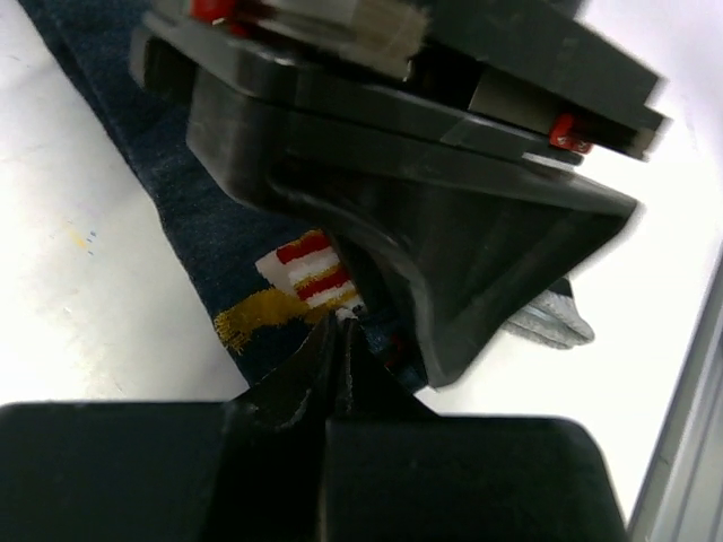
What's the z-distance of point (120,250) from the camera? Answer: I'd estimate 138 millimeters.
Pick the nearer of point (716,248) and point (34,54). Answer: Point (34,54).
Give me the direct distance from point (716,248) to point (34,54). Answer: They're about 380 millimeters apart.
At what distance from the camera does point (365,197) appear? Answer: 76 millimeters from the camera.
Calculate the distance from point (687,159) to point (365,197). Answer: Straight line: 320 millimeters.
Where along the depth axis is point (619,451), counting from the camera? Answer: Maybe 220 millimeters.
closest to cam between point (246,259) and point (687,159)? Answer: Point (246,259).
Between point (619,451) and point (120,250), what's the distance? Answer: Around 242 millimeters.
